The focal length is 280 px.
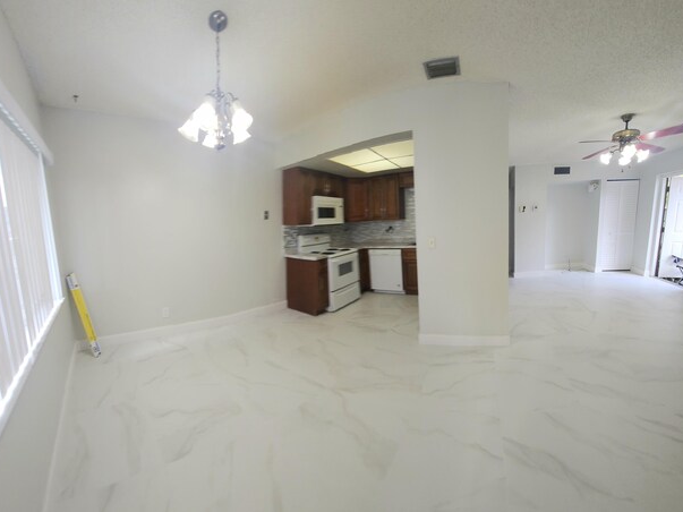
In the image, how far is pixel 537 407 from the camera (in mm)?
1917

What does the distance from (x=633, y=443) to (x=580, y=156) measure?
5.40 m

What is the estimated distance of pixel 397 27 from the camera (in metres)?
1.77

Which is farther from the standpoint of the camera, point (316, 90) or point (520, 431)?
point (316, 90)

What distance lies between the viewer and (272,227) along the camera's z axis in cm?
412

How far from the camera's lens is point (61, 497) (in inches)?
52.5

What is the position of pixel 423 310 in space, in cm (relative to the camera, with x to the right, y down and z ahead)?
(82, 55, 288)

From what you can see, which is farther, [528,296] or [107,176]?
[528,296]

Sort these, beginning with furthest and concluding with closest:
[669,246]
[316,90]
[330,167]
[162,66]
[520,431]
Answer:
[669,246]
[330,167]
[316,90]
[162,66]
[520,431]

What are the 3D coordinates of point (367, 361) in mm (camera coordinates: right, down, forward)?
(233, 963, 2585)

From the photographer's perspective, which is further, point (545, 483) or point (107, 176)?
point (107, 176)

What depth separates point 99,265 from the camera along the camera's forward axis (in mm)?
2914

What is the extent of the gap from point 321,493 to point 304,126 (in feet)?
11.2

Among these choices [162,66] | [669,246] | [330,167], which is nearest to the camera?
[162,66]

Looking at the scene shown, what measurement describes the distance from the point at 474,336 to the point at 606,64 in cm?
244

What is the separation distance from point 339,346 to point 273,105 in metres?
2.52

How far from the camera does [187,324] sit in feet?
11.2

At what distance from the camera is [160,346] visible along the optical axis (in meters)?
3.00

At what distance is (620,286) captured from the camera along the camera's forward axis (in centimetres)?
491

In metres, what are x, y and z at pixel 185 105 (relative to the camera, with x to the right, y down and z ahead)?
(-1.53, -1.46, 2.74)

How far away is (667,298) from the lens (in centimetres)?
418

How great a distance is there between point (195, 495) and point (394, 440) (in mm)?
1056

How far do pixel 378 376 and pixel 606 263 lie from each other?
21.2ft
